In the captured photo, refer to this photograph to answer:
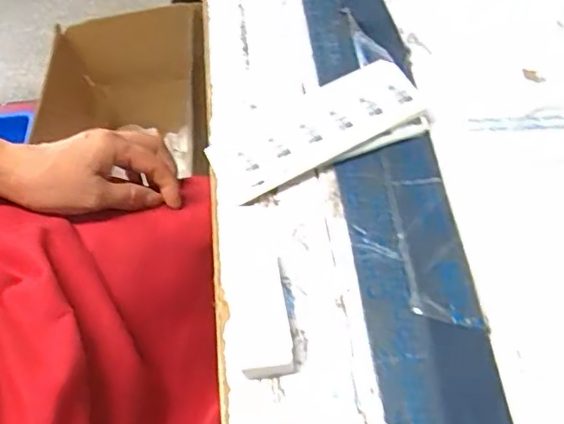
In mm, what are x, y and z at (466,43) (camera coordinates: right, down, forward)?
(157, -143, 454)

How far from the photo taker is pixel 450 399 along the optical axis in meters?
0.304

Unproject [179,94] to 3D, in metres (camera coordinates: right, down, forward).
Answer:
(-0.254, -0.292, 1.323)

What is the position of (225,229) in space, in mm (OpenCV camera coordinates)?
(-40, 13, 376)

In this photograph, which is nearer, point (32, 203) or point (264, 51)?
point (32, 203)

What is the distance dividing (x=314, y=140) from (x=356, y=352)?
0.510 feet

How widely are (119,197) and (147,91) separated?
96.3 centimetres

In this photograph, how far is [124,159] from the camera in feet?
1.395

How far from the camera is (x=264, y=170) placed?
0.383 m

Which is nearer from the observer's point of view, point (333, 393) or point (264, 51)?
point (333, 393)

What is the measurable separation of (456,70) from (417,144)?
0.282ft

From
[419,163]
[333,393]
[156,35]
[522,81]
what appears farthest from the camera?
[156,35]

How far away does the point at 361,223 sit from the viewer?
367mm

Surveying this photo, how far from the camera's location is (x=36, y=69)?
5.242 ft

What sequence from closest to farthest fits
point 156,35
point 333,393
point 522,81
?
1. point 333,393
2. point 522,81
3. point 156,35

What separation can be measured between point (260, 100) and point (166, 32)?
2.578 feet

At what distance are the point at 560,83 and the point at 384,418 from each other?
303mm

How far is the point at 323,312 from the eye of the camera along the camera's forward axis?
337mm

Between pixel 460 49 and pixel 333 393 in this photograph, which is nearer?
pixel 333 393

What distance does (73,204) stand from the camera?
40.3 cm

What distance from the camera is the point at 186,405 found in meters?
0.405

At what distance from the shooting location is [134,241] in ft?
1.453

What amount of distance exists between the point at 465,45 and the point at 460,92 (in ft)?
0.186
